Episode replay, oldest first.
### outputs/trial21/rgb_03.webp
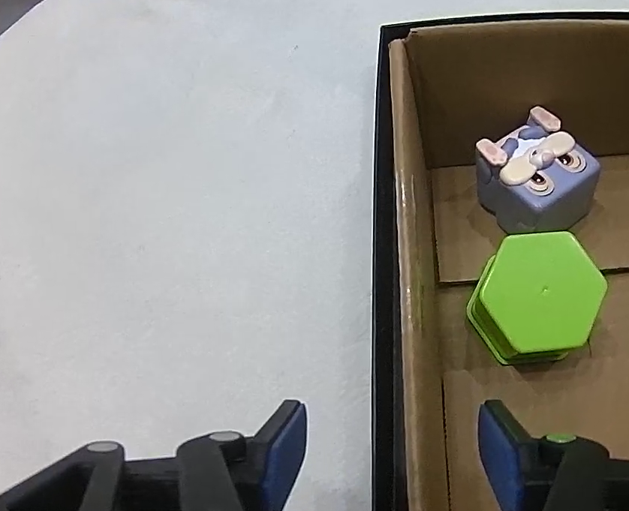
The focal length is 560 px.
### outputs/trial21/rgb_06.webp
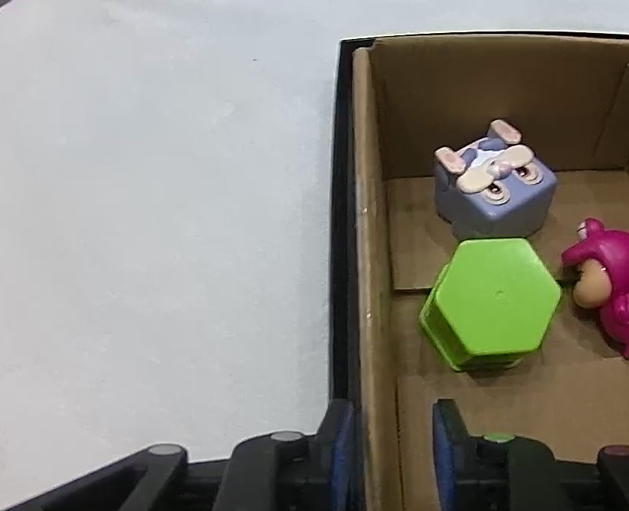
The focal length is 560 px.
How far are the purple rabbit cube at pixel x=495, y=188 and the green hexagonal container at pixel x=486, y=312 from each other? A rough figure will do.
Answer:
0.06 meters.
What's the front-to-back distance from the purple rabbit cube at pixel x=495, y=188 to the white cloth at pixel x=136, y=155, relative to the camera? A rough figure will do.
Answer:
0.11 meters.
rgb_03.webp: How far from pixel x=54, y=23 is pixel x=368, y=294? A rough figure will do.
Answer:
0.45 meters.
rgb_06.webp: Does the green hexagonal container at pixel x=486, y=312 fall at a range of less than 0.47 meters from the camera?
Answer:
Yes.
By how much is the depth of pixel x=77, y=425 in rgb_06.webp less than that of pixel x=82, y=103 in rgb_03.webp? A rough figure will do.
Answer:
0.15 meters.
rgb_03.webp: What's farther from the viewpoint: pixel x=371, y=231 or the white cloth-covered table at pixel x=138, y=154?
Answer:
The white cloth-covered table at pixel x=138, y=154.
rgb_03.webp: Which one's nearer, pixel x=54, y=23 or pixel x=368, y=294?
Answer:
Pixel x=368, y=294.
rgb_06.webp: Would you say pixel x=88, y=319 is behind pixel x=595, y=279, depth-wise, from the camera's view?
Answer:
Yes.
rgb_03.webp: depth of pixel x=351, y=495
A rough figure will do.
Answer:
0.22 meters.
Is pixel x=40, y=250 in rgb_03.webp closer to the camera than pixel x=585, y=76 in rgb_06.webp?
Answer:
No.
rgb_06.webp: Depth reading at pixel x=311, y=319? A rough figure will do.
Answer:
0.26 meters.
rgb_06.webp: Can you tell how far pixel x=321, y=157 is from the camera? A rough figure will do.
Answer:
0.31 meters.
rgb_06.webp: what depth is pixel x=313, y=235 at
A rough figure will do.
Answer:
0.29 meters.
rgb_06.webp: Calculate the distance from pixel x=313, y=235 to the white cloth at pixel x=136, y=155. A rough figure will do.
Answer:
0.14 meters.
